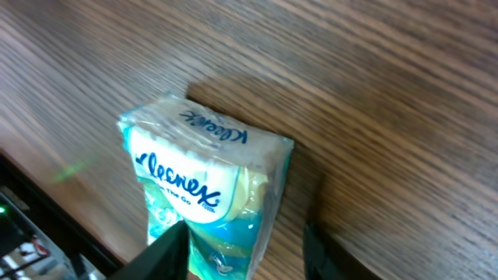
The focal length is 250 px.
- What is the two-direction offset between the gripper axis and the bag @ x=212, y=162?
a. left by 0.4 inches / up by 1.4 inches b. left by 0.4 inches / down by 1.4 inches
- a
